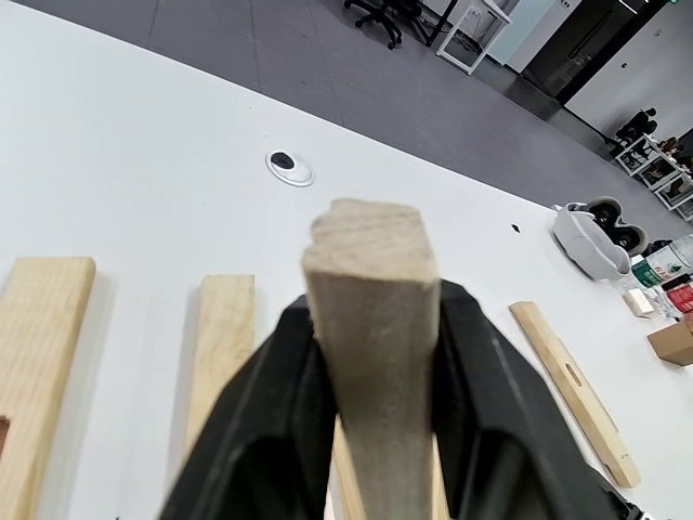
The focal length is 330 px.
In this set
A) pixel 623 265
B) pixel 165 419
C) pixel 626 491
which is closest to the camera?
pixel 165 419

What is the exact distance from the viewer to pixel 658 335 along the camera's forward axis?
0.67 m

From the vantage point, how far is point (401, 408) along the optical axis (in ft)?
0.23

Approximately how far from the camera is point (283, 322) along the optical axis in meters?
0.07

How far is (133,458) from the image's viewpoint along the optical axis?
0.636 ft

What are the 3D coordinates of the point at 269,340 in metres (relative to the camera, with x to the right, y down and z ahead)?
(-0.019, 0.012, 0.063)

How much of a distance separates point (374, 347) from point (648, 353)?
2.688 feet

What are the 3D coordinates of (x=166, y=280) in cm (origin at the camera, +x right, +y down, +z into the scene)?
(-15.9, 0.3, 26.1)

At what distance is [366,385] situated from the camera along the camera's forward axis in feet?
0.22

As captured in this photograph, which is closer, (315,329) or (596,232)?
(315,329)

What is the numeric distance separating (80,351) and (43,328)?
0.091 ft

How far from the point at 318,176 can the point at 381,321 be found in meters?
0.40

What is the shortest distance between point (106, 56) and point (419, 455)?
0.49 m

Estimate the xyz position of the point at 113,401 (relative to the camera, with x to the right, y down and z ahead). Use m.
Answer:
(-0.157, 0.078, 0.204)

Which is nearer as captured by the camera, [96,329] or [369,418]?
[369,418]

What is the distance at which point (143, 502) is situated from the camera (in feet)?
0.61

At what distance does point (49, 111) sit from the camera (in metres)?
0.29

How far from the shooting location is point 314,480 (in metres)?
0.06

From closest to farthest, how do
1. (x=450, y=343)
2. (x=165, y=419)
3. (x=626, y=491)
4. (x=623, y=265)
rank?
(x=450, y=343) < (x=165, y=419) < (x=626, y=491) < (x=623, y=265)

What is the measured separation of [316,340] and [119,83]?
0.43 metres

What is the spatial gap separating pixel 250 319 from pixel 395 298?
21.0cm

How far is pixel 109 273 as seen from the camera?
0.801 feet

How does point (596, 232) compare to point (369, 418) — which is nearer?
point (369, 418)
